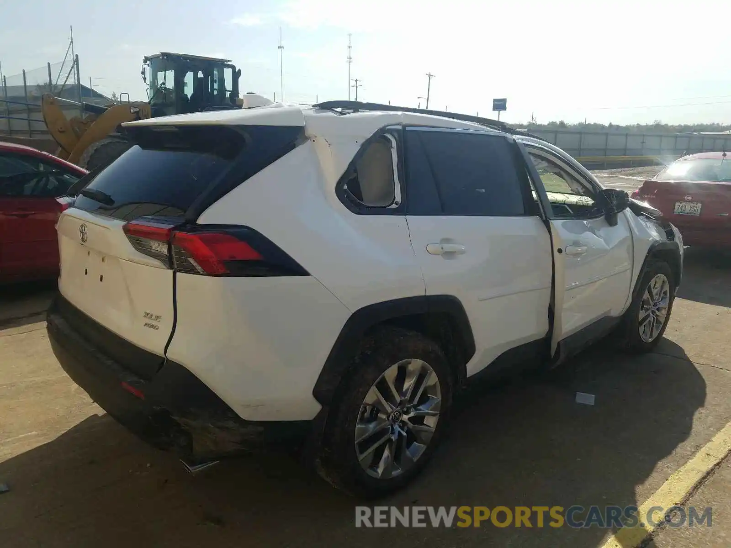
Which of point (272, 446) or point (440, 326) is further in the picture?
point (440, 326)

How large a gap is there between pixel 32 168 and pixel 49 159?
0.63 feet

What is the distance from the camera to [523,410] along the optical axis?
3773 millimetres

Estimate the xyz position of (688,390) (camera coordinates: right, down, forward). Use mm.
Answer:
(2304, 833, 4086)

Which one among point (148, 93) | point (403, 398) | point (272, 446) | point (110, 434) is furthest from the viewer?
point (148, 93)

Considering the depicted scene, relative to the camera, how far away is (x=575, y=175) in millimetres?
4023

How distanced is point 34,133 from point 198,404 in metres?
20.6

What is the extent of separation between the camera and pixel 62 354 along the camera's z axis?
9.21 feet

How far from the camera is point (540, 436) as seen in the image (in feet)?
11.3

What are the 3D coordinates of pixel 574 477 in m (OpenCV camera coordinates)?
(1.11, 1.08, 3.03)

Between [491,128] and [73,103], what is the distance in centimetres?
1270

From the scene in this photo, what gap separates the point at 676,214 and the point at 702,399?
4.36 metres

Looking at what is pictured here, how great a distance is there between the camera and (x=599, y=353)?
4844 mm

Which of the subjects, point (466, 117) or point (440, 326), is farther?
point (466, 117)

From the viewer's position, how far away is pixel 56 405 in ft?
11.9

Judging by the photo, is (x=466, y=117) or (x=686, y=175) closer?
(x=466, y=117)

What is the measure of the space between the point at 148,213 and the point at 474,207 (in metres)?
1.64

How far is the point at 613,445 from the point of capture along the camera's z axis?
335cm

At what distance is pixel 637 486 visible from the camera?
9.66ft

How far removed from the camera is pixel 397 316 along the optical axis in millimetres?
2594

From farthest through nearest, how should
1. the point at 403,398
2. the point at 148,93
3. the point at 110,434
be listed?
the point at 148,93 > the point at 110,434 > the point at 403,398

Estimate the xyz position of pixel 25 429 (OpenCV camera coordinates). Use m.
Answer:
(-1.97, 0.90, 3.33)

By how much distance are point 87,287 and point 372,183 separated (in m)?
1.44
